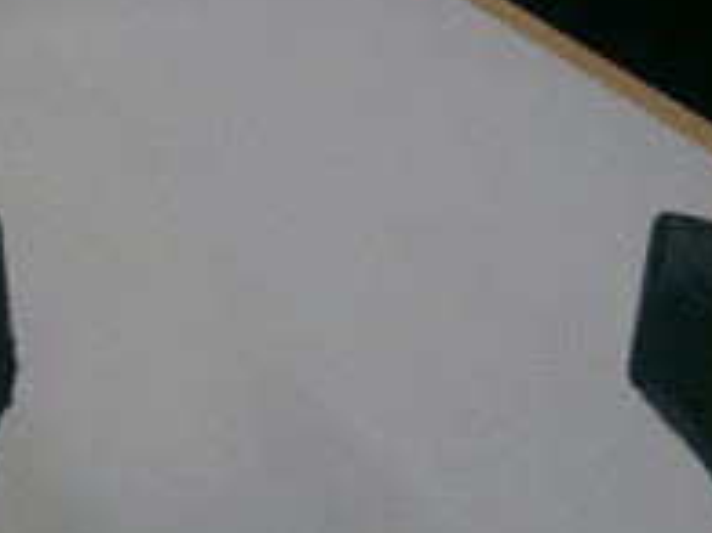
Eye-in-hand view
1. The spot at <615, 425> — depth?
The spot at <615, 425> lies at roughly 254 millimetres from the camera.
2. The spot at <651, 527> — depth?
The spot at <651, 527> lies at roughly 230 millimetres from the camera.
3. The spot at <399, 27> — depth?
The spot at <399, 27> lies at roughly 424 millimetres from the camera.
